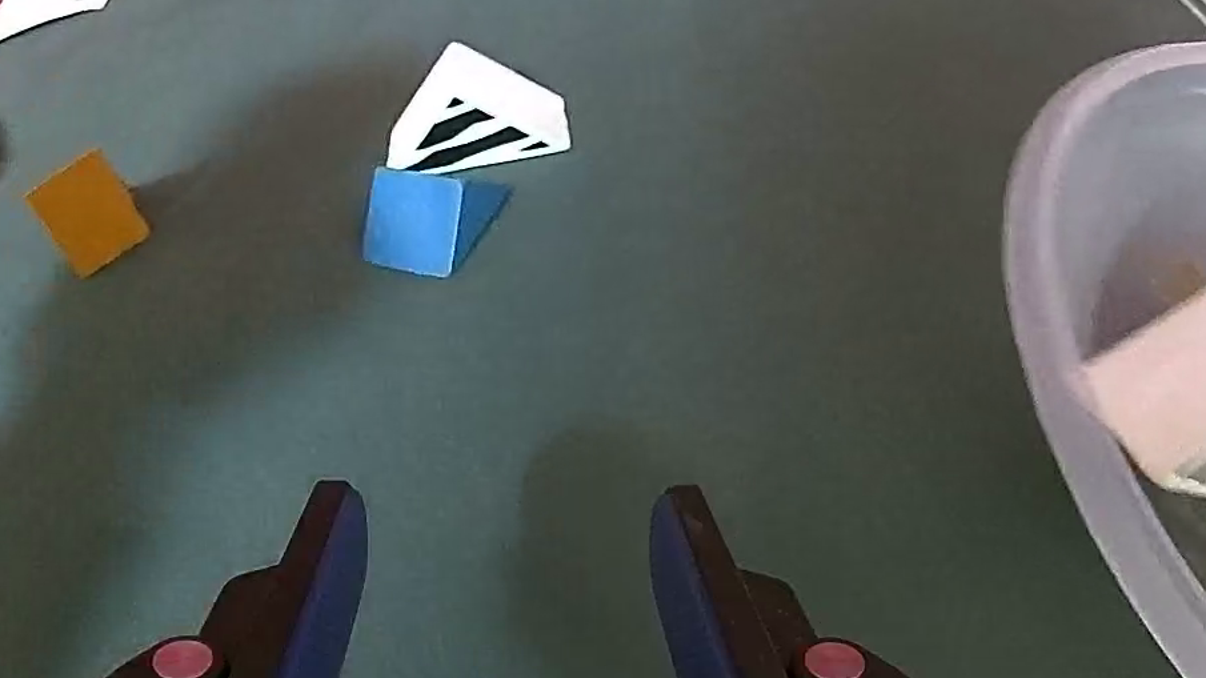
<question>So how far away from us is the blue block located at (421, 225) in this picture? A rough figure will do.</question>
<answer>Close to 22cm.</answer>
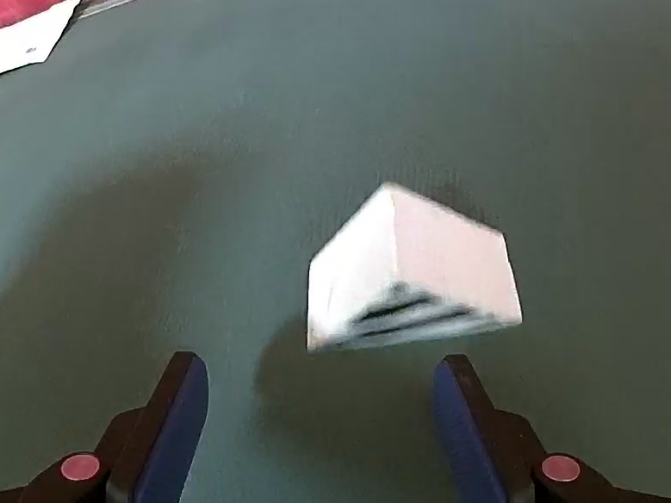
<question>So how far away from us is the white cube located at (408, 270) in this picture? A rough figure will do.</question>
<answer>Close to 12cm.</answer>
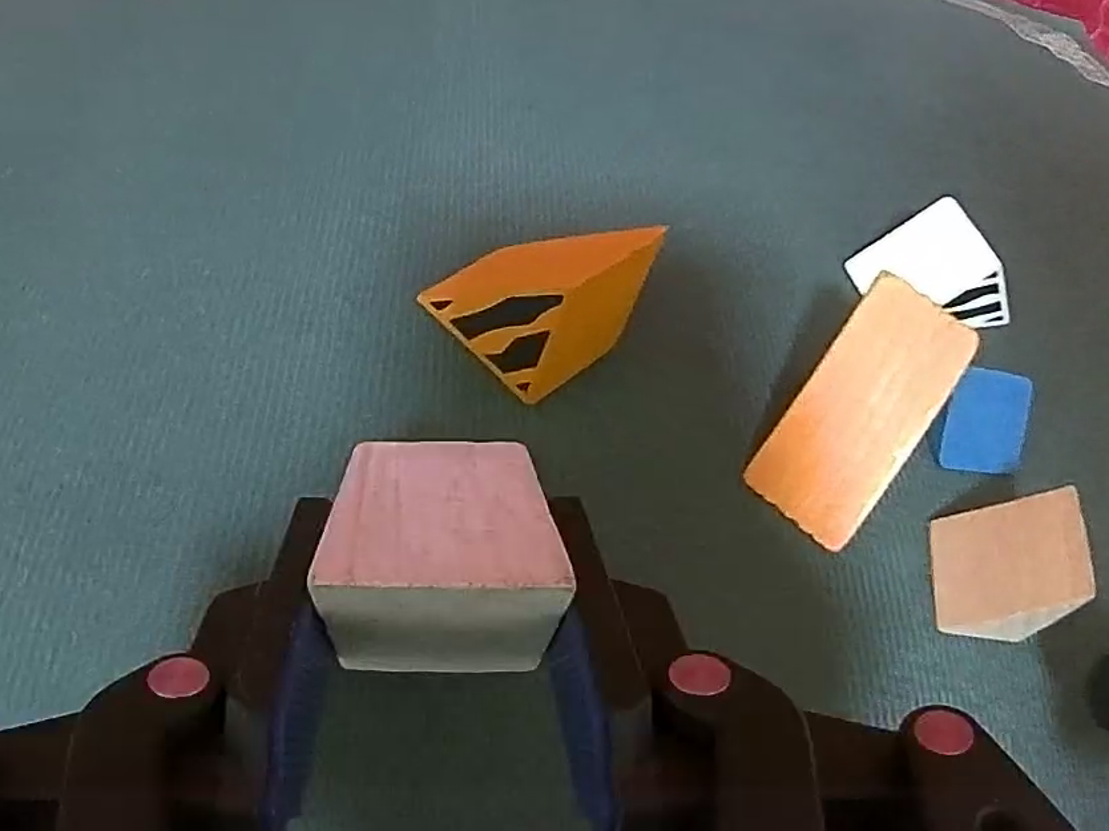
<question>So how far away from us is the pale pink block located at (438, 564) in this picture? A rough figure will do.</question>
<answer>Close to 10cm.</answer>
